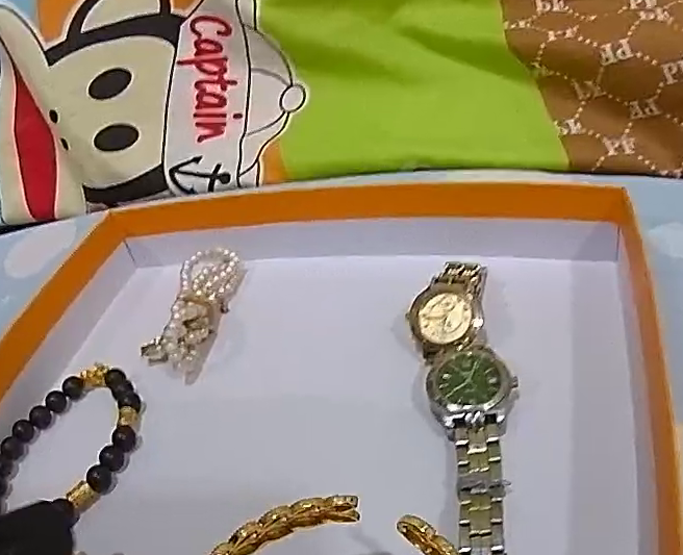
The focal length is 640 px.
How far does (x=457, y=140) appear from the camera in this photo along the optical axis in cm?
34.4

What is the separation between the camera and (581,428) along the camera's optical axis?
0.163m

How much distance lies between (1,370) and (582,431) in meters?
0.190

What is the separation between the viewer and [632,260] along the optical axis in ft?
0.622

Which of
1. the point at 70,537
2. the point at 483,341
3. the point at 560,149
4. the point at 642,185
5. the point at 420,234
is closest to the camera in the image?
the point at 70,537

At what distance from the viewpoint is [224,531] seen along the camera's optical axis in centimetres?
15.9

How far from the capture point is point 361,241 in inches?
9.66

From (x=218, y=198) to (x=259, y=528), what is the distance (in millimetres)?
158

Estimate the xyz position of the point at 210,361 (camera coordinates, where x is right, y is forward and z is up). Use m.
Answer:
(-0.045, 0.216, -0.028)

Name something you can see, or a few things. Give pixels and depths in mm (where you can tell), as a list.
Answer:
- black bead bracelet [65,444]
- orange box [655,420]: 136 mm

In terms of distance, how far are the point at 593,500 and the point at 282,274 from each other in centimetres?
14.6

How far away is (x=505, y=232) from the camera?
0.748 feet

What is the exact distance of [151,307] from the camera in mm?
252

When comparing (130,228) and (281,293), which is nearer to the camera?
(281,293)

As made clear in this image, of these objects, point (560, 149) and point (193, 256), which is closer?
point (193, 256)

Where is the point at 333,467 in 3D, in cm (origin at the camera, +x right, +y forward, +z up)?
(-0.2, 17.0, -5.1)

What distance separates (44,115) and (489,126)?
270 millimetres

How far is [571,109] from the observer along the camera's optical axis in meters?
0.335
